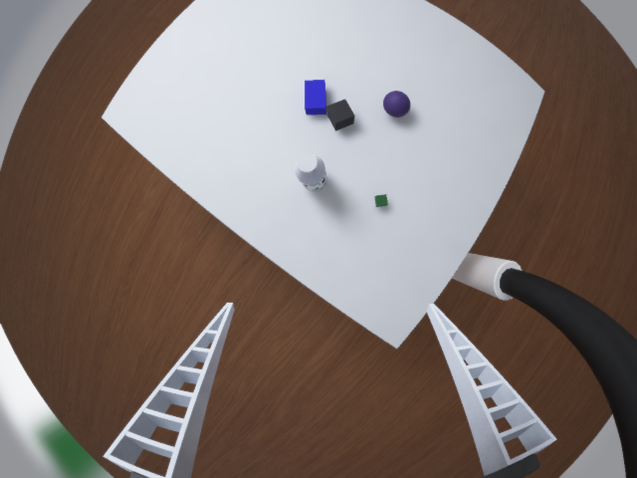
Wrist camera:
How far am I from the block at (x=381, y=200), measured at the fingertips?
39.9 centimetres

Along the hand's own axes, what displacement gets it to the cube at (x=340, y=115)?
right by 4.1 centimetres, then up by 8.0 centimetres, then forward by 43.1 centimetres

quick check: the bottle left or right of the tool tip
left

How far is the surface at (x=339, y=308) from the end of the gripper fingers?
41.7 centimetres

How far away along the pointing direction is the bottle from the gripper fingertips?
30.1 centimetres

In the approach direction, what's the distance between the fingertips and the surface at (x=368, y=201)?
39.4 centimetres

